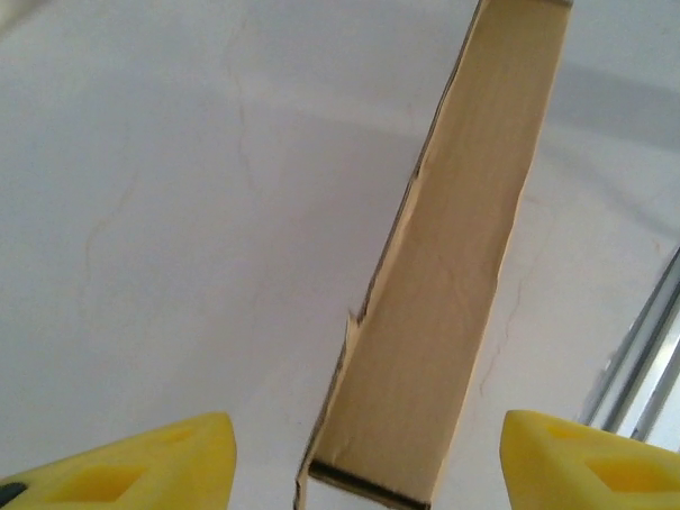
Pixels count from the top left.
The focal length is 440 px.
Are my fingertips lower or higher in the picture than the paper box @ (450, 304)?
lower
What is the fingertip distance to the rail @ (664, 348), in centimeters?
33.0
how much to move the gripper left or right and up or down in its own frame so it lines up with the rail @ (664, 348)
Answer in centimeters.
22.7 right, 12.6 down
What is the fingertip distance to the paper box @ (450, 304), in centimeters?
10.4
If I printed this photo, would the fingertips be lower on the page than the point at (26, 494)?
no
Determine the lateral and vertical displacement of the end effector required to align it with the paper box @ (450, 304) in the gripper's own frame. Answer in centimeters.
3.6 right, 2.4 down
